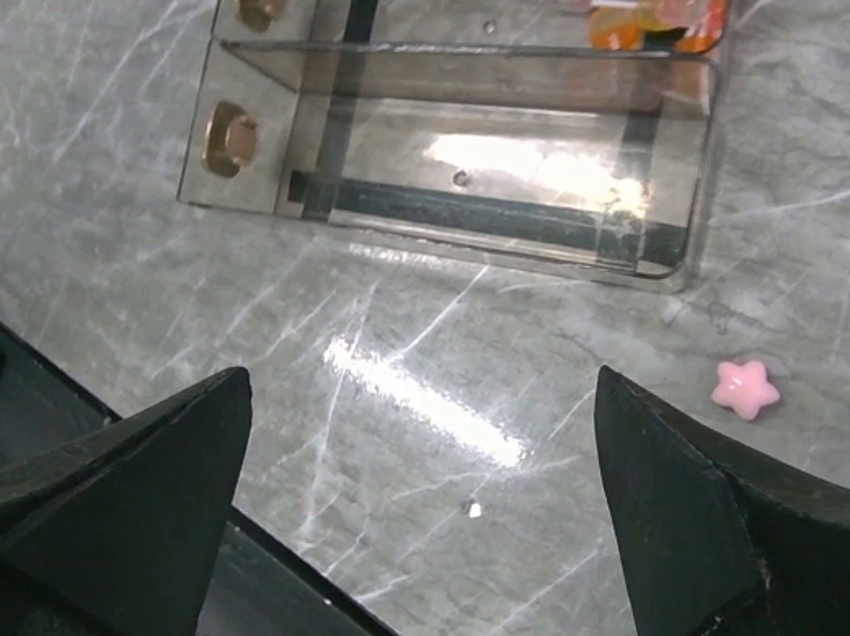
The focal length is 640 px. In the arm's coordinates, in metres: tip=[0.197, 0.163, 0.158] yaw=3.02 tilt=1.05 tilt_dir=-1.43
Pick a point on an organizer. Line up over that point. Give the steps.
Organizer: at (405, 92)
Spot straight below the gripper: (573, 383)
Gap right in the image: about -0.078 m
Gap up in the image: about 0.147 m
Image right, in the arm's axes = (cos(yaw), sin(yaw)) = (cos(3.02), sin(3.02)) = (-0.993, 0.121)
Image up, in the arm's axes = (-sin(yaw), cos(yaw)) = (-0.121, -0.993)
Move = gap right * image right + gap up * image up = -0.078 * (-0.993, 0.121) + 0.147 * (-0.121, -0.993) = (0.060, -0.155) m
Target = tip + move = (0.197, 0.163) + (0.060, -0.155) = (0.257, 0.008) m
Length of the move = sqrt(0.060^2 + (-0.155)^2) = 0.166 m
Lined up before the move (within 0.02 m)? 0.166 >= 0.02, so no
